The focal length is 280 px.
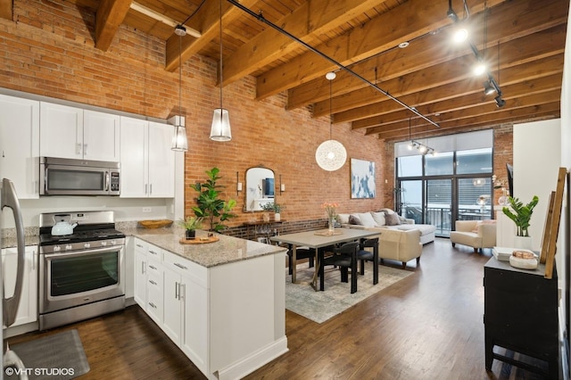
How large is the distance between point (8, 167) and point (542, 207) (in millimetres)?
6592

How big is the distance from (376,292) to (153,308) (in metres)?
2.93

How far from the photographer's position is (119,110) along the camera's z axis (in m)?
3.79

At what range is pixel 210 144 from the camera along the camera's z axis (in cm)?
463

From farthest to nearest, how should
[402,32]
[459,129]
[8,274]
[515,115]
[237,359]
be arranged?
1. [459,129]
2. [515,115]
3. [402,32]
4. [8,274]
5. [237,359]

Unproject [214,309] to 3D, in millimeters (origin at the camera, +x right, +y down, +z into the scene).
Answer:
(-529, 895, 2115)

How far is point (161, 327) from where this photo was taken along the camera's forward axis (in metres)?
2.72

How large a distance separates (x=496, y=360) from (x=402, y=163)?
25.3 feet

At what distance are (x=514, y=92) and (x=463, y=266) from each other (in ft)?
11.1

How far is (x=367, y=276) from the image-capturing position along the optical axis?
4.81m

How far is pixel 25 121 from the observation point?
2967 mm

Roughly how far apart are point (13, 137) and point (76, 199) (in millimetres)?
929

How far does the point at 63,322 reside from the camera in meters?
2.99

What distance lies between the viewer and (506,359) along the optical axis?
2266 millimetres

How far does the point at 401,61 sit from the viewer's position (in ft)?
13.6

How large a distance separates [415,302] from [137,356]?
10.6 feet

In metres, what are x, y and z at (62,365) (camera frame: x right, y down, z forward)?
(-1.87, 1.47, 2.38)

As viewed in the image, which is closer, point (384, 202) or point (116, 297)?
point (116, 297)

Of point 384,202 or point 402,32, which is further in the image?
point 384,202

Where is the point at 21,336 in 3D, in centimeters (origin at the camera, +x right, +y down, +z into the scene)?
(-262, 146, 282)

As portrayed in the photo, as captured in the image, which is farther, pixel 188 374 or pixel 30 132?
pixel 30 132

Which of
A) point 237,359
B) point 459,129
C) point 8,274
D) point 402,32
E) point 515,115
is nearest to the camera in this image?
point 237,359

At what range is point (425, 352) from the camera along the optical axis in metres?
2.57
